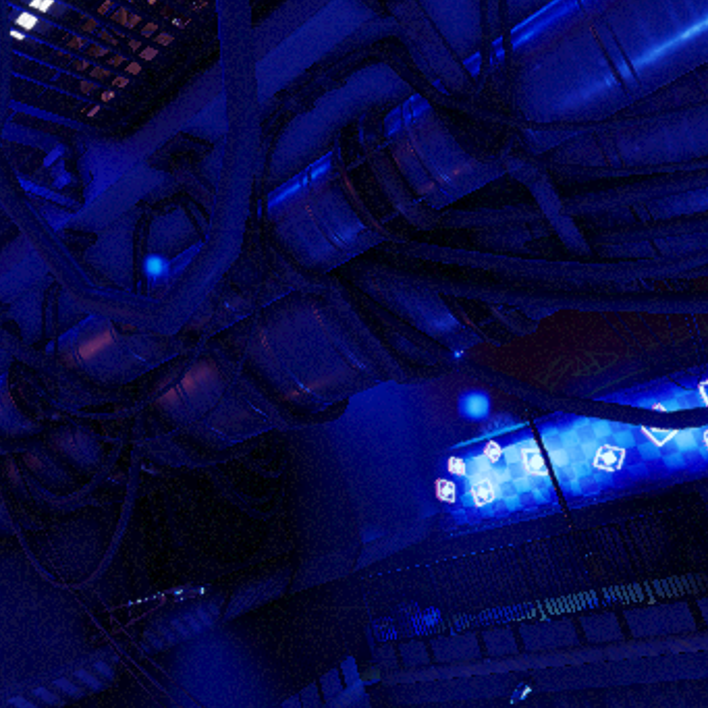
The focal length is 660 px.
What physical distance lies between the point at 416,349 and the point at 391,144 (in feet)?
7.16

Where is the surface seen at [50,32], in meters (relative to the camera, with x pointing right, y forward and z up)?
(-2.76, 5.67, 2.93)

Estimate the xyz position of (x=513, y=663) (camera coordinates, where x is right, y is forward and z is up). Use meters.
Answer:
(3.76, 16.85, -7.43)

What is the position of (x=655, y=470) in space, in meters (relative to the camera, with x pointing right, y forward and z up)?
(8.97, 21.24, -3.45)

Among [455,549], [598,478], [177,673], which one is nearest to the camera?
[177,673]

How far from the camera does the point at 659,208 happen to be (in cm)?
515

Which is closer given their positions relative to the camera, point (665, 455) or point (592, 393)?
point (665, 455)

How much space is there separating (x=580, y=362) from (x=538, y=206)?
18.9 meters

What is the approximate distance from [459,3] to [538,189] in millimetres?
1429

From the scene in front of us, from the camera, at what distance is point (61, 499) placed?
857 centimetres

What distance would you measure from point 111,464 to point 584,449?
17.7 m

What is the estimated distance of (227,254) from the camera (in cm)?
138

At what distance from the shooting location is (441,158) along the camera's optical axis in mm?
4823

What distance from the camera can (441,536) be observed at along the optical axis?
81.6 ft

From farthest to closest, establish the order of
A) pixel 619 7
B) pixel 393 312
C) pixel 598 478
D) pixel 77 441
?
pixel 598 478
pixel 77 441
pixel 393 312
pixel 619 7

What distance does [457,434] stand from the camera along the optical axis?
997 inches

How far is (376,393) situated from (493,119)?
20554mm

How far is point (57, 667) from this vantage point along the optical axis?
1153 centimetres

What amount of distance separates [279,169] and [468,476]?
20007 mm

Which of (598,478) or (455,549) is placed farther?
(455,549)

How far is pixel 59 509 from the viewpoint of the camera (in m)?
9.67

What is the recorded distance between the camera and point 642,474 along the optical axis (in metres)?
21.4

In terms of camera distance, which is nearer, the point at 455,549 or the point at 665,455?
the point at 665,455
